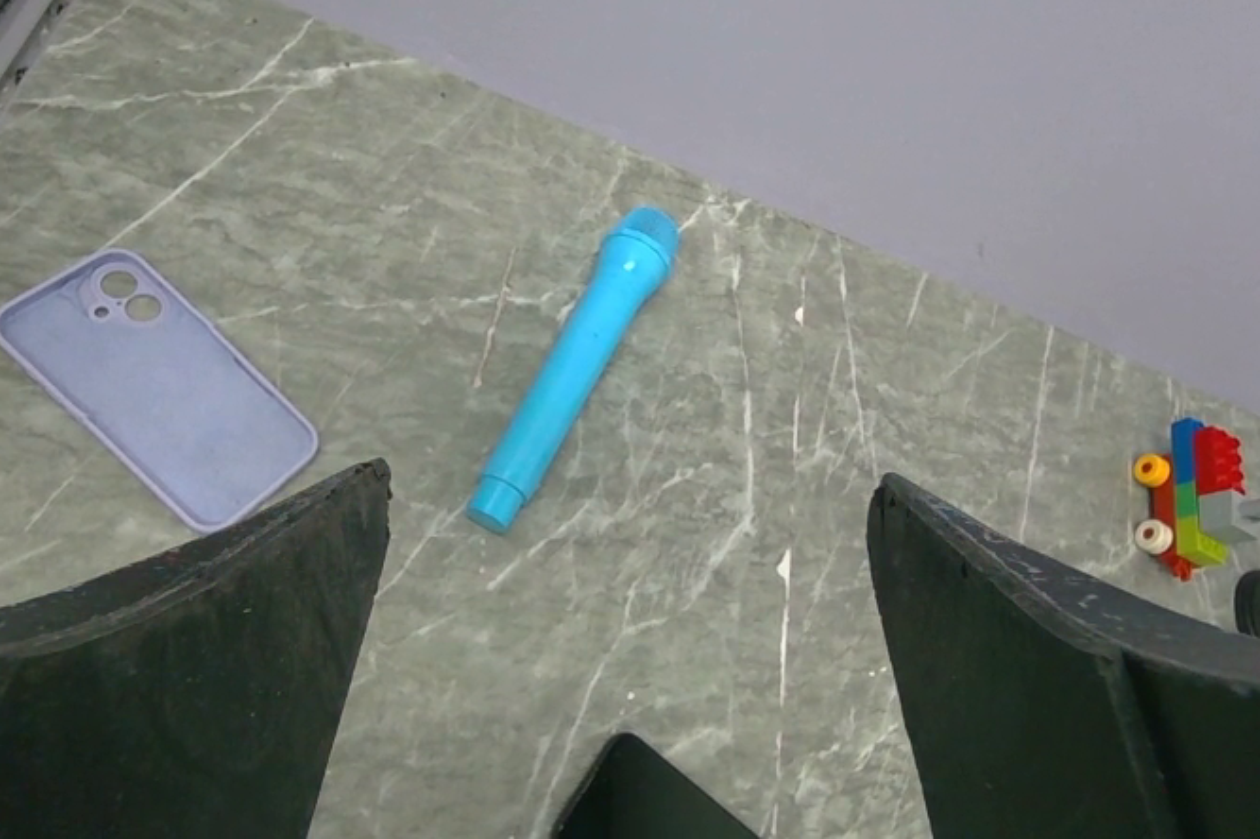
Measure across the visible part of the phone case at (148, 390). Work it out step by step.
Real span ~ 7.7 cm
Edges: (100, 439), (212, 326)
Span in pixels = sqrt((212 - 100)**2 + (439 - 326)**2) = 159 px
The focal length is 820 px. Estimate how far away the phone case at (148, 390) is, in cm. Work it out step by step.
Distance from the camera = focal length * real span / span in pixels = 820 * 7.7 / 159 = 39.7 cm
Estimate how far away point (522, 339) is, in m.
0.516
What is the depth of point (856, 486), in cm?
58.8
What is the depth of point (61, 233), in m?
0.422
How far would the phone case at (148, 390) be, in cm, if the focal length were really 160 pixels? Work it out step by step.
Distance from the camera = focal length * real span / span in pixels = 160 * 7.7 / 159 = 7.7 cm
